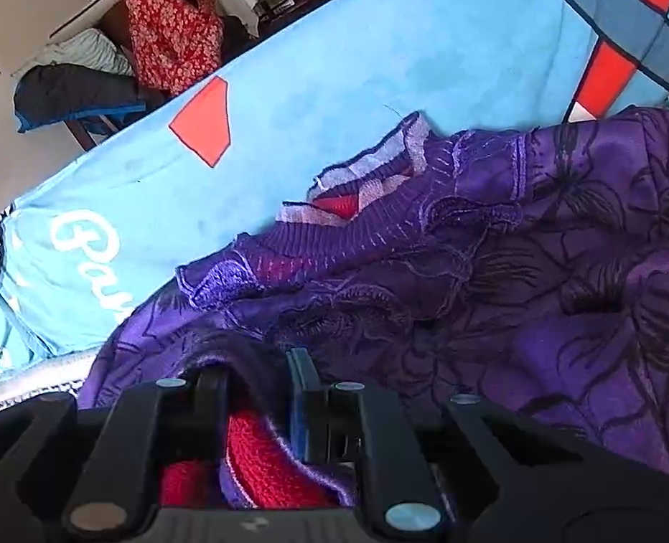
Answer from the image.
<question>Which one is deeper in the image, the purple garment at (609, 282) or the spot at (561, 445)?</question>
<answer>The purple garment at (609, 282).</answer>
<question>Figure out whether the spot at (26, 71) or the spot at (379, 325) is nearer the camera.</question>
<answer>The spot at (379, 325).</answer>
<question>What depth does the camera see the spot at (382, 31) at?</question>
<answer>32 cm.</answer>
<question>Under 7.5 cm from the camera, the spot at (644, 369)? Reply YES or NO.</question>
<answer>NO.</answer>
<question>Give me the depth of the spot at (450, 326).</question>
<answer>27 cm.</answer>
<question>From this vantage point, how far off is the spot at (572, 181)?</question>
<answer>27 cm.</answer>
